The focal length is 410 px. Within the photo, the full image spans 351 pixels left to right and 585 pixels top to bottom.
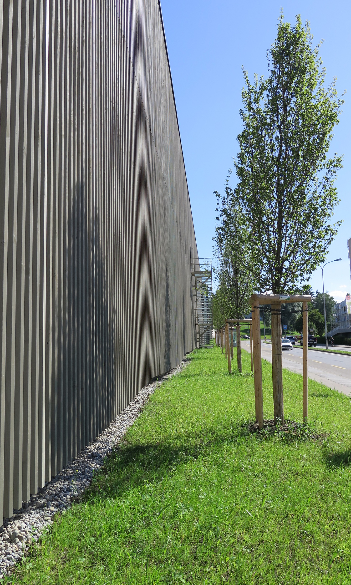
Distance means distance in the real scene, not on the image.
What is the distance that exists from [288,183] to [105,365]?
425cm

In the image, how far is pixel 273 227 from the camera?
280 inches

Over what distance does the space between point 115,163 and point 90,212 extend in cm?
196

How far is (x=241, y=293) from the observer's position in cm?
1886

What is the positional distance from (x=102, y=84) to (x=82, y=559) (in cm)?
597

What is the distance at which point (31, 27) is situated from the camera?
3.56 meters

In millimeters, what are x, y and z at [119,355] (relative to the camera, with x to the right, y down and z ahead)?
(-952, 1064, 6891)

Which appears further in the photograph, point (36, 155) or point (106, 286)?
point (106, 286)

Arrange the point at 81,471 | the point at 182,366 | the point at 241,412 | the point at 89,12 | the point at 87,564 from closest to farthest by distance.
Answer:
the point at 87,564
the point at 81,471
the point at 89,12
the point at 241,412
the point at 182,366

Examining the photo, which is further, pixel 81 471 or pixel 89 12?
pixel 89 12

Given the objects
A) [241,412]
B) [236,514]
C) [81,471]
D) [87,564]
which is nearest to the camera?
[87,564]

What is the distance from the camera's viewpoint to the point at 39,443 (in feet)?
11.5

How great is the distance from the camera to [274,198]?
7.09m

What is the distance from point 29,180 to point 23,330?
127cm

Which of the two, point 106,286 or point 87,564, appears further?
point 106,286

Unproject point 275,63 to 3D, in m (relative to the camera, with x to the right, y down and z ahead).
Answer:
(1.76, -4.03, 7.17)

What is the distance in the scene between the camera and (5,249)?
3045mm

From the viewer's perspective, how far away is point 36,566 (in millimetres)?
2592

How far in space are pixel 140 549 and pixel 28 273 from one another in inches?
89.1

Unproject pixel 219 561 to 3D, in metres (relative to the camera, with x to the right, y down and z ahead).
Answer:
(0.29, 1.80, 2.73)

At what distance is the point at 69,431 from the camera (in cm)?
433

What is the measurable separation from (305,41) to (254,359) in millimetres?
5548

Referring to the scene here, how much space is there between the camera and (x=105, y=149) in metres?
6.25
